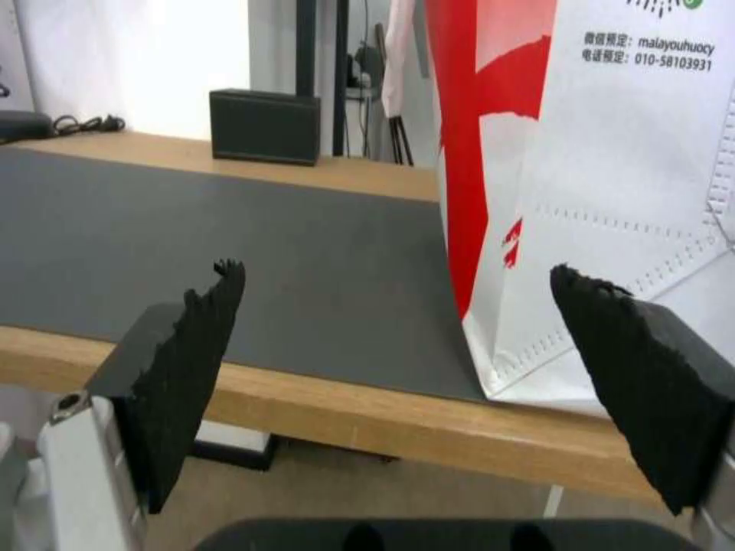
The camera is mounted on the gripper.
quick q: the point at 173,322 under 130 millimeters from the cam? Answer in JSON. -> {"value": true}
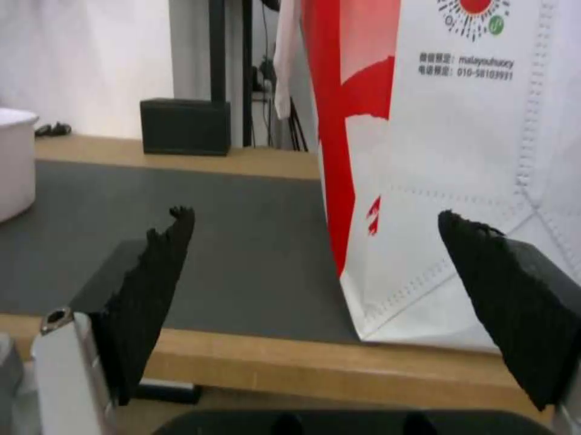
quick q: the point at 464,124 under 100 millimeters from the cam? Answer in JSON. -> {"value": false}
